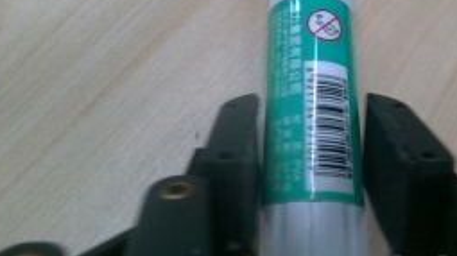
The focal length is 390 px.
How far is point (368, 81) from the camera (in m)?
0.129
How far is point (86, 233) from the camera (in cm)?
10.1
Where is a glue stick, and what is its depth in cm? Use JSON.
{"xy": [312, 235], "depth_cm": 7.6}
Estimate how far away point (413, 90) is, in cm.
12.9
